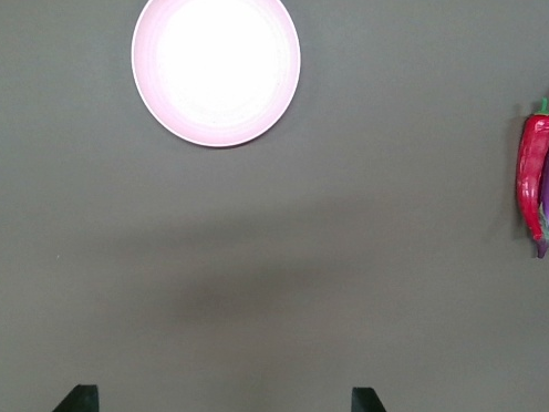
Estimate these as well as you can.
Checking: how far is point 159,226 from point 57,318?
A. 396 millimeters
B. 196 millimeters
B
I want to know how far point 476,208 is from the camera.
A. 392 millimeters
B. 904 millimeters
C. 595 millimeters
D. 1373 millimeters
C
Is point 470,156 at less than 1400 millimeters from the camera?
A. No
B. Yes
B
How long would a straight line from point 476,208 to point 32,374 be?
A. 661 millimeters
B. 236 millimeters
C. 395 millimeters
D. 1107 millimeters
A
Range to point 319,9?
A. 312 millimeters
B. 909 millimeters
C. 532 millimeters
C
